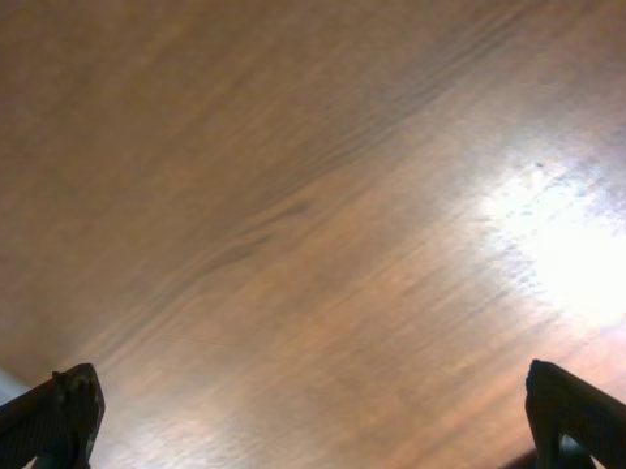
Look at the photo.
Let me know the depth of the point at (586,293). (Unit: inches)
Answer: 13.0
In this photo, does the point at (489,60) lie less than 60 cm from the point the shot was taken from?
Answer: yes
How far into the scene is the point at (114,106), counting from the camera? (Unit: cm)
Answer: 26.4
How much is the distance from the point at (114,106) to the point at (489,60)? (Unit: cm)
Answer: 23.9
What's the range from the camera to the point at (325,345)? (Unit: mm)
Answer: 334
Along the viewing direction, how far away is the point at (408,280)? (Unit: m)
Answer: 0.318
